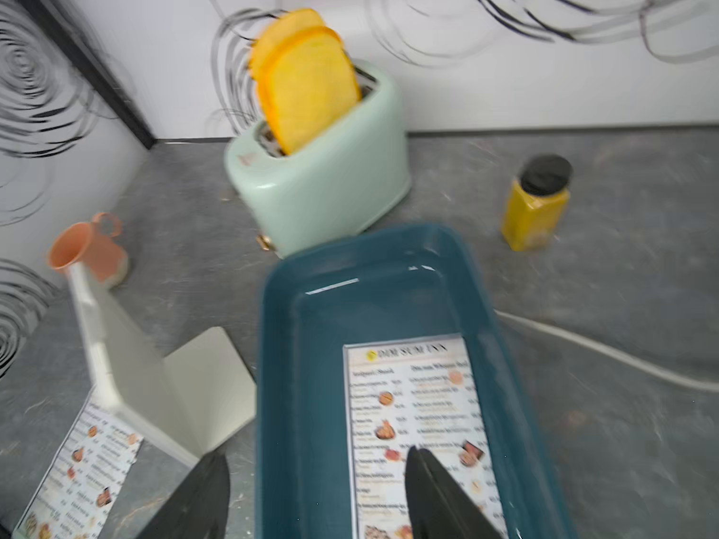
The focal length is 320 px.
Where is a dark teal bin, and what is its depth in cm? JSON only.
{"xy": [400, 303], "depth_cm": 41.0}
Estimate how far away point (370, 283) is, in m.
0.435
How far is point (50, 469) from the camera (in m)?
0.463
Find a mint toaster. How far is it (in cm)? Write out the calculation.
Location: (317, 194)
Edges: (252, 212), (404, 117)
Size in the image = sqrt((404 - 252)^2 + (212 - 117)^2) = 179 px
True size ≈ 21.2 cm
Depth = focal length * true size / size in the image = 320 * 21.2 / 179 = 37.9 cm
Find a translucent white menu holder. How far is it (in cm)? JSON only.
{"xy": [200, 400], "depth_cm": 43.5}
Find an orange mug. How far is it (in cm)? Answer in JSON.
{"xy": [83, 244], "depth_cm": 57.0}
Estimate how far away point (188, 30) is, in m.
0.577
